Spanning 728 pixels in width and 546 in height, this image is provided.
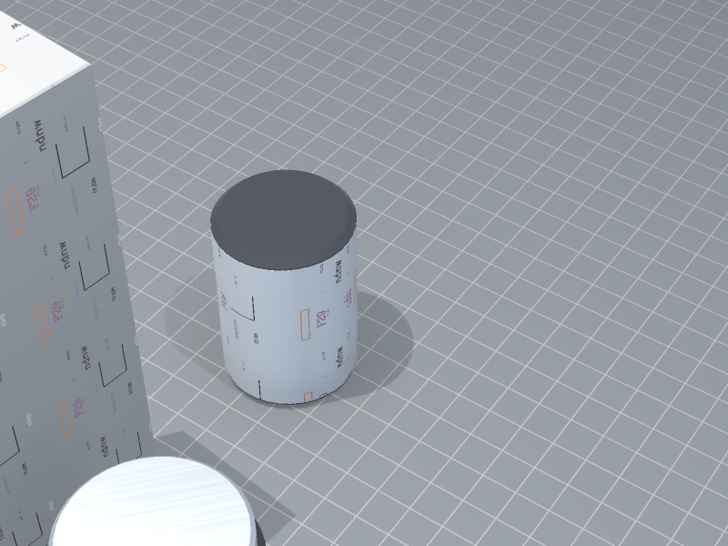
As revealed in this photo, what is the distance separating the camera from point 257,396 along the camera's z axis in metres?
0.753

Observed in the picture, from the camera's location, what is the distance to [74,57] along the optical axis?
0.512 metres

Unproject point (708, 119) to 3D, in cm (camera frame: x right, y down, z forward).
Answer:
(23.0, -10.2, 93.4)

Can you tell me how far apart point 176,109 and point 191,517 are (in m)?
0.443

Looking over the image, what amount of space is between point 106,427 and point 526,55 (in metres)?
0.479

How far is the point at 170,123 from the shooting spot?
0.931 meters

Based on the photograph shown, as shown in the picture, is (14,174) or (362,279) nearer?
(14,174)

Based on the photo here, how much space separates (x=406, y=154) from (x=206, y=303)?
18.0cm

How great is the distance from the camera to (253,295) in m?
0.697

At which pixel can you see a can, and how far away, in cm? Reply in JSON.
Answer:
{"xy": [287, 285], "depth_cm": 68.8}

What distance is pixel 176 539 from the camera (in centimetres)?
54.6

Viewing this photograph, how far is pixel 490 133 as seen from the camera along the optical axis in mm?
924

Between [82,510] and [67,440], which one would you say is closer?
[82,510]

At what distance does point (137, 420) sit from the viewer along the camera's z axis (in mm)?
645

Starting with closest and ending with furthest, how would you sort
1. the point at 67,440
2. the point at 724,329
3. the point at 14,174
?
the point at 14,174, the point at 67,440, the point at 724,329

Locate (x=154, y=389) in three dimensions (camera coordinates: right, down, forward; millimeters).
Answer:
(-115, 63, 765)

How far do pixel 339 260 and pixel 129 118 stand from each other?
0.295 metres

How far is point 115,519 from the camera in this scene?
0.553 metres
